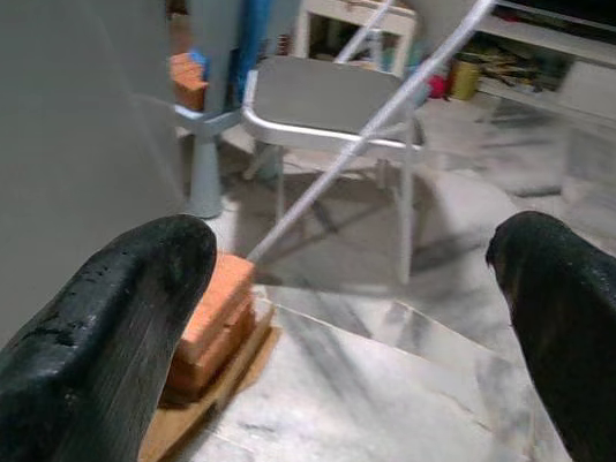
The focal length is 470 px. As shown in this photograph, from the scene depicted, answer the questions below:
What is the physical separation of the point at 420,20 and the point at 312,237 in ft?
1.93

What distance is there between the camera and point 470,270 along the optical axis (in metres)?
1.21

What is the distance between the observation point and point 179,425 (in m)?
0.84

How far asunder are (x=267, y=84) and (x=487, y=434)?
2.738ft

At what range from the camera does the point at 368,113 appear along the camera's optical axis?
38.04 inches

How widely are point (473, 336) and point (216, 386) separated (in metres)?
0.57

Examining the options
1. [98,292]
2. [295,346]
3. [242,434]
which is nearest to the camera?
[98,292]

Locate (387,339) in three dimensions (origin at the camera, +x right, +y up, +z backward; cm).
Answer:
(17.3, -23.8, -102.7)

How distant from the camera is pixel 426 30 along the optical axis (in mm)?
888

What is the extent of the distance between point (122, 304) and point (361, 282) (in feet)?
3.57

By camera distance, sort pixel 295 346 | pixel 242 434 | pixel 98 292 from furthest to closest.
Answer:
pixel 295 346
pixel 242 434
pixel 98 292

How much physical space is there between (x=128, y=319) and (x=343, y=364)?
3.113 ft

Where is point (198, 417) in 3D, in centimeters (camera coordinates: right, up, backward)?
(-18.9, -32.4, -81.9)

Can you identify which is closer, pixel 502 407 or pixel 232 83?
pixel 502 407

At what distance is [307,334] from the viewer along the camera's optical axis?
1.02 m

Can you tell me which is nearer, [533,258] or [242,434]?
[533,258]

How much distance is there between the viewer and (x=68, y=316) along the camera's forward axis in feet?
0.20

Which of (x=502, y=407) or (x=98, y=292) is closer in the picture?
(x=98, y=292)

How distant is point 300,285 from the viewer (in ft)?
3.66

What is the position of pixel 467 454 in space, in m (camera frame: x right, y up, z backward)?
(0.294, -0.412, -0.863)

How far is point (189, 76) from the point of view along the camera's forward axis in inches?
44.10

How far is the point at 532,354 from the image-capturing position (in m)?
0.09

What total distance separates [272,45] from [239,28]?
0.14 meters
